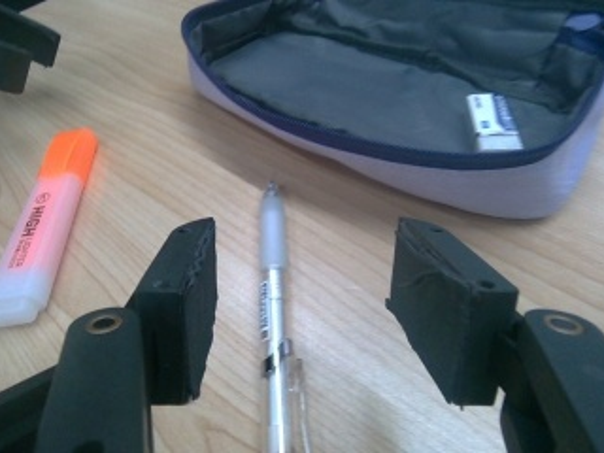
[INFO] the highlighter marker est. width: 25 millimetres
[INFO] depth of the pen at (282, 367): 138 millimetres
[INFO] depth at the pencil case: 224 millimetres
